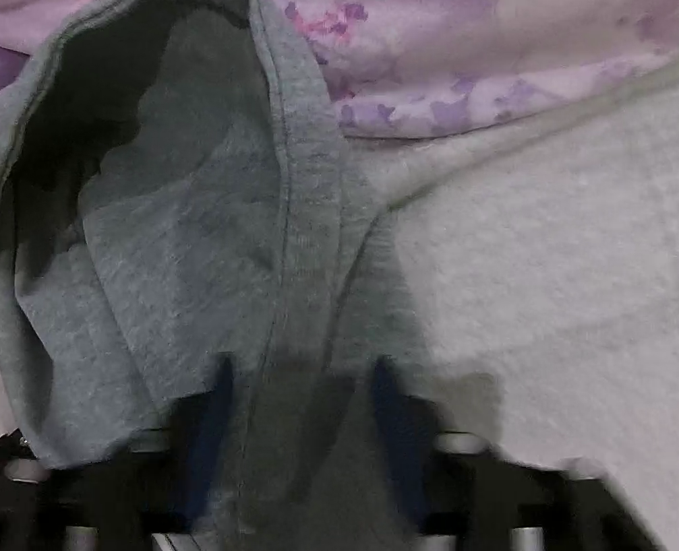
Is pixel (477, 506) nearer to the camera than pixel (574, 345), or the other way round? Reply in plain English.
Pixel (477, 506), by the look of it.
Is pixel (110, 266) nearer to the camera than pixel (330, 389), or the other way round? Reply in plain English.
Pixel (330, 389), by the look of it.
Would pixel (59, 279) be more than 300 mm from the camera in this shot? Write 1 for yes and 0 for no.
0
Measure how far pixel (477, 506) and pixel (330, 389) are from each other. Reply in plain English.
My estimate is 68 mm.
If I drew a straight line from pixel (113, 147) to pixel (574, 345), how long would it be? Reply in plain English.
193 mm or so.
At what distance from the camera does pixel (181, 217) appear? Reply in plain English.
Depth: 147 mm.
